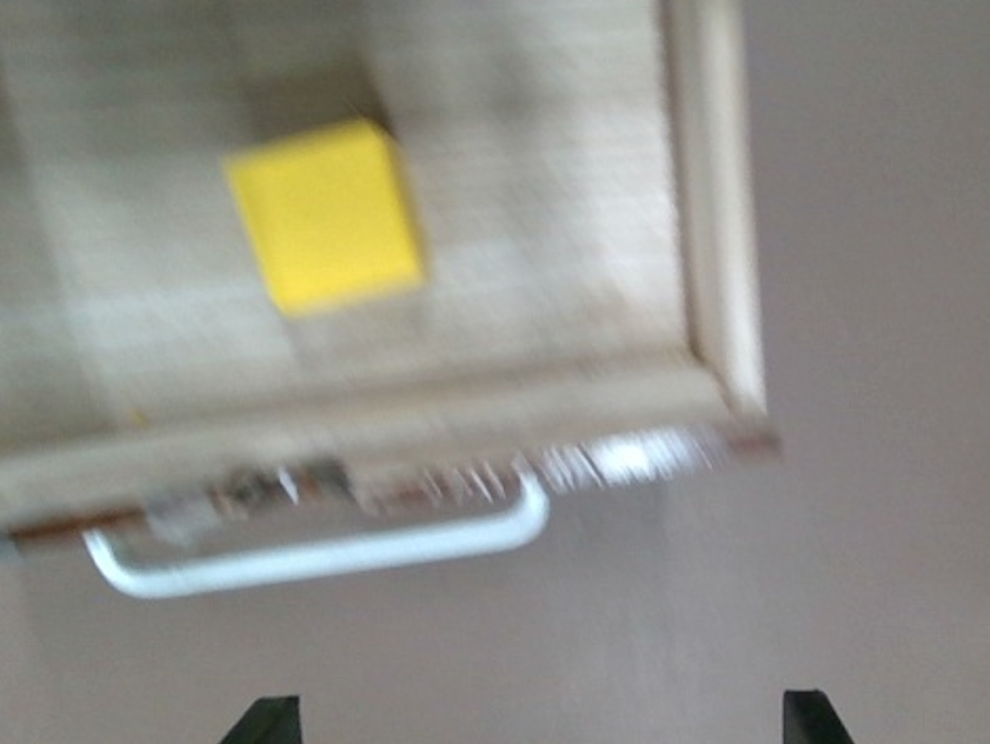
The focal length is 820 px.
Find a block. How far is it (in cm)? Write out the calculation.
Position in the image: (327, 216)
Edge pixels: (252, 244), (407, 196)
Size in pixels = √((407 − 252)² + (244 − 196)²) = 162 px
Actual size ≈ 5.2 cm
Distance from the camera = focal length × actual size ÷ size in pixels = 820 × 5.2 ÷ 162 = 26.3 cm
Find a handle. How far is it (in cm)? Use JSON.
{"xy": [321, 557], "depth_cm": 30.7}
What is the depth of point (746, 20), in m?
0.422
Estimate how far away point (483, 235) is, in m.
0.310
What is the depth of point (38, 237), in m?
0.294
